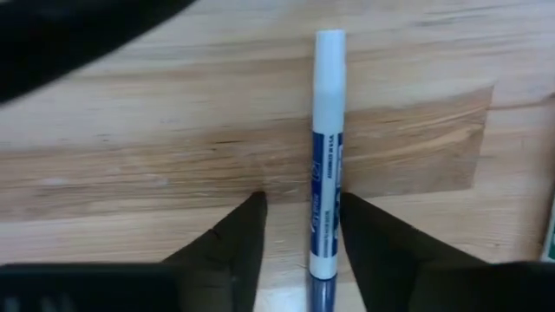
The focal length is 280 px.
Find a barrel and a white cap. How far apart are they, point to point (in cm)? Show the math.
Barrel: pixel (323, 216), depth ~ 9.8 cm
White cap: pixel (329, 87), depth ~ 8.3 cm
Difference across the image ~ 4.1 cm
Depth difference = 9.8 - 8.3 = 1.5 cm
Total distance = sqrt(difference across the image**2 + depth difference**2) = sqrt(4.1**2 + 1.5**2) = 4.4 cm
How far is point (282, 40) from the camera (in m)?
0.083
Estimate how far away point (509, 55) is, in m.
0.088
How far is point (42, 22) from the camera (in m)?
0.079
